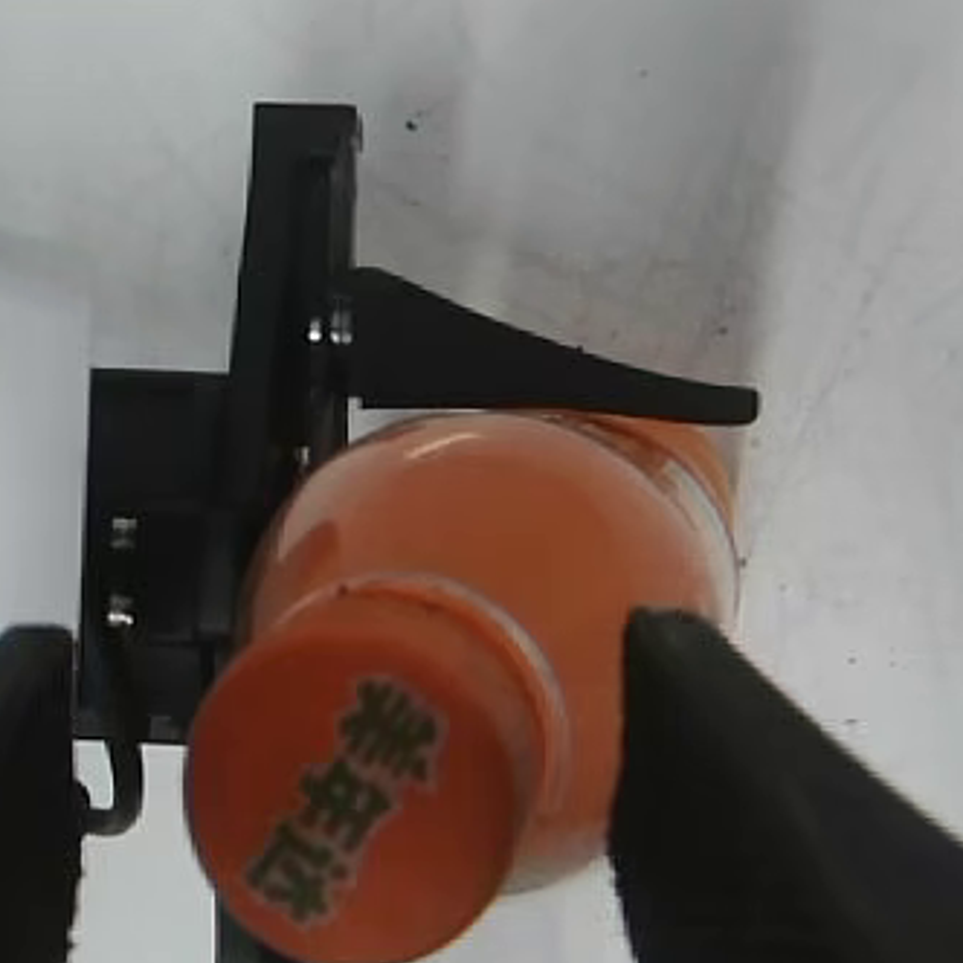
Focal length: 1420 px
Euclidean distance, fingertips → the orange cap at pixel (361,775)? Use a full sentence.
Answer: The gap from the gripper tips to the orange cap at pixel (361,775) is around 8 millimetres.
